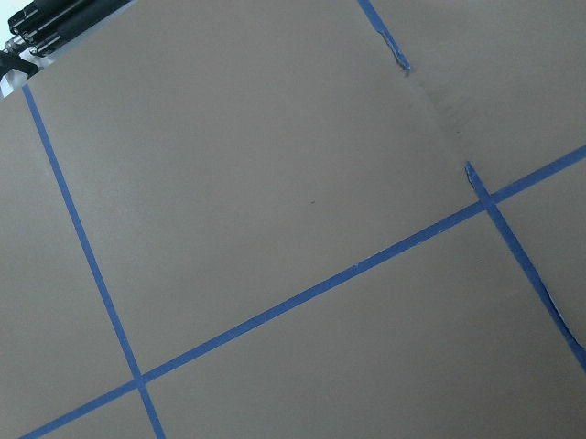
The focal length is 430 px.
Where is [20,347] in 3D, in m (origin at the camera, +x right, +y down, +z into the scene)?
(-0.326, 0.151, 0.507)

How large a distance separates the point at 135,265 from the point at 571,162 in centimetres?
44.6

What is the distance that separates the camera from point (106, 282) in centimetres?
48.4

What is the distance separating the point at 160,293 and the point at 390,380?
0.838 feet

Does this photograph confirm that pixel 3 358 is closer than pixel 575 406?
No

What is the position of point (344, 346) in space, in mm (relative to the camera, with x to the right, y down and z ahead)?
(50, 120, 412)

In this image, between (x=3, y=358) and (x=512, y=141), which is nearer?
(x=512, y=141)

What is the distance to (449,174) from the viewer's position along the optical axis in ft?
1.317

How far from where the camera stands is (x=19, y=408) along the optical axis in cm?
50.1

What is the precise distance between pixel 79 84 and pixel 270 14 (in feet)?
0.818

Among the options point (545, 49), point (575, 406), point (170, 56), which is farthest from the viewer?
point (170, 56)

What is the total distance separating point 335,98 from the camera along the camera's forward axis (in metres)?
0.435

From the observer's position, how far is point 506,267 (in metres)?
0.382

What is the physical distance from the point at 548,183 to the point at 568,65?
11.0 cm

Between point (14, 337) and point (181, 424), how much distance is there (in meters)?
0.239

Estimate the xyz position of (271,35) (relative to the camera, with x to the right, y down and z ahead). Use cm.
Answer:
(-2.4, -20.2, 45.9)

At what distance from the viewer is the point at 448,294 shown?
1.287 ft

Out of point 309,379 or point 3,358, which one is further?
point 3,358

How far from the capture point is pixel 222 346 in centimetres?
44.4

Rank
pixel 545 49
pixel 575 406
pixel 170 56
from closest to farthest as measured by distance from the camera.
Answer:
pixel 575 406 → pixel 545 49 → pixel 170 56

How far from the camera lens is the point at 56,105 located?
0.523 meters

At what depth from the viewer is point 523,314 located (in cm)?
37.5

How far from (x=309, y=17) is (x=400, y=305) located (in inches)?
12.24
